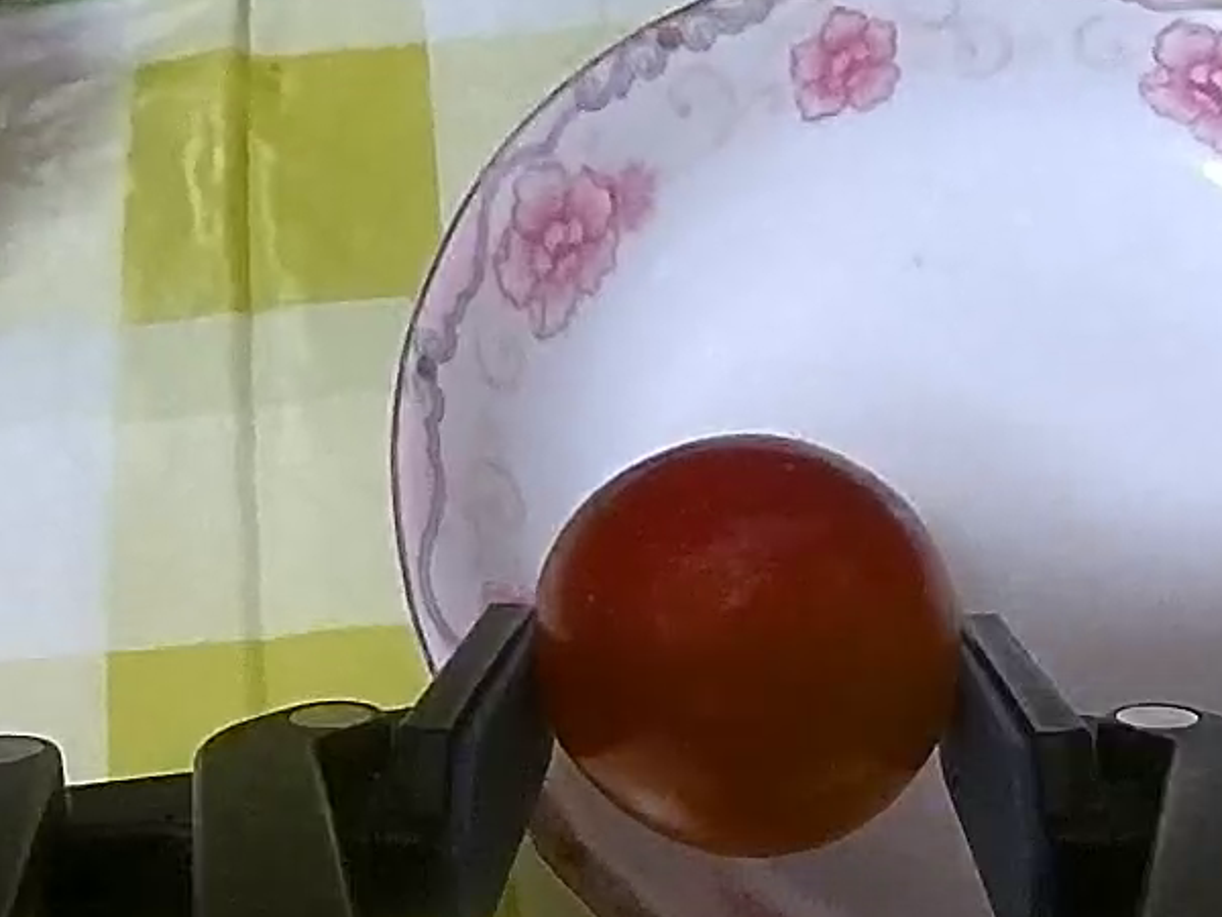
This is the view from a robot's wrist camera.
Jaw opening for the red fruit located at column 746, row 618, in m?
0.037 meters
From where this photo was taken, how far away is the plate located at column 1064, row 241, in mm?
245 millimeters
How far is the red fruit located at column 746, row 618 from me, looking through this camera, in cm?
12.5 centimeters
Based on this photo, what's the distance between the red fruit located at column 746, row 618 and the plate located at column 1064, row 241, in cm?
13.5 centimeters
